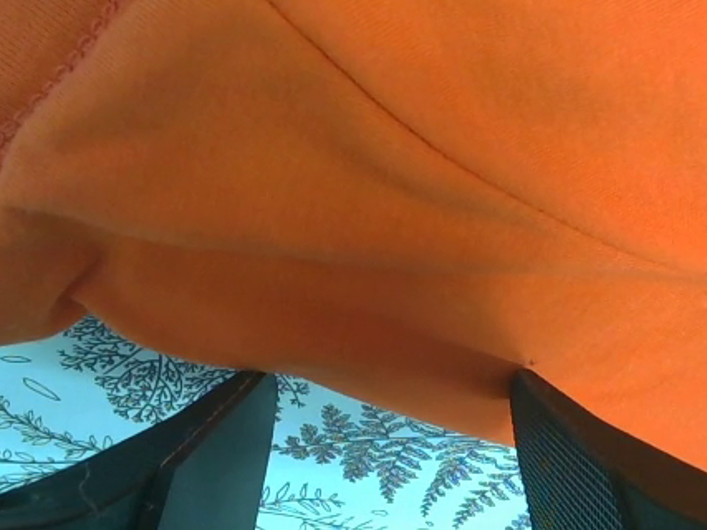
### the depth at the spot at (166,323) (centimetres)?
13 centimetres

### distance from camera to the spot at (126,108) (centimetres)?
10 centimetres

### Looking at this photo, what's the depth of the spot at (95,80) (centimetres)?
10 centimetres

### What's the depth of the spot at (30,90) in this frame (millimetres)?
103 millimetres

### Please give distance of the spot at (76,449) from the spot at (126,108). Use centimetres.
10 centimetres

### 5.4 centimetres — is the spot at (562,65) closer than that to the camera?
no

